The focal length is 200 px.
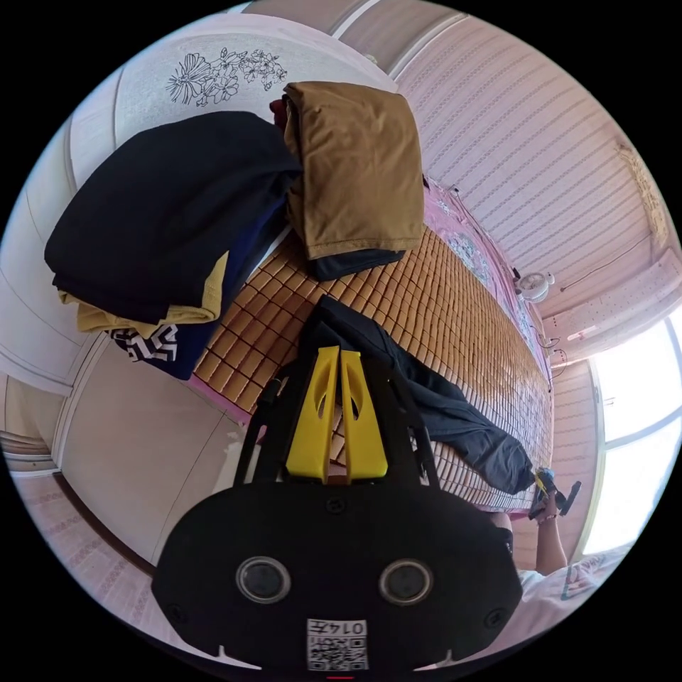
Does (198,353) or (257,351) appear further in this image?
(257,351)

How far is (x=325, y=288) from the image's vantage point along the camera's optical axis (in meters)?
0.381

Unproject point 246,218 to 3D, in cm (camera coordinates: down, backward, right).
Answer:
(-12.9, -16.1, -9.5)

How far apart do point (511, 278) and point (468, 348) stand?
1.225m

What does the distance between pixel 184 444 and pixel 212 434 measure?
0.432 feet

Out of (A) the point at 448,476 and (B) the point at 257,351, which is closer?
(B) the point at 257,351

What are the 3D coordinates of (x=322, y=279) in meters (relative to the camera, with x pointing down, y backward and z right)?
(-0.132, -0.373, -0.038)

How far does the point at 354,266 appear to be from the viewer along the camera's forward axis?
1.236ft

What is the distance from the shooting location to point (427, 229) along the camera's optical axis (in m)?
0.706

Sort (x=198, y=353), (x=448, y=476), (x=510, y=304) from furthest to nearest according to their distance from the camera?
(x=510, y=304), (x=448, y=476), (x=198, y=353)

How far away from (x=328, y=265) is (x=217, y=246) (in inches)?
9.25

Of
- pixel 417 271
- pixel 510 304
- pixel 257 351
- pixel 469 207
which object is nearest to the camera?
pixel 257 351

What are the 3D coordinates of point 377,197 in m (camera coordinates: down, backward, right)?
(-0.252, -0.276, 0.059)

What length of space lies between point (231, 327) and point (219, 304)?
0.115m

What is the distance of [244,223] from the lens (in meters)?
0.163

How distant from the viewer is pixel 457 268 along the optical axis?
2.310 ft

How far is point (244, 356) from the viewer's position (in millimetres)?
284

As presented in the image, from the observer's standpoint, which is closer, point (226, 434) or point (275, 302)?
point (275, 302)

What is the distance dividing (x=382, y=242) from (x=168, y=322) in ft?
1.125

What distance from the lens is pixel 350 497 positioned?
1.88 inches

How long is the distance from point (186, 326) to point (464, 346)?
2.170 feet

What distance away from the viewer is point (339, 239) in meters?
0.303

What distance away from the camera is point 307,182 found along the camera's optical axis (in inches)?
9.46
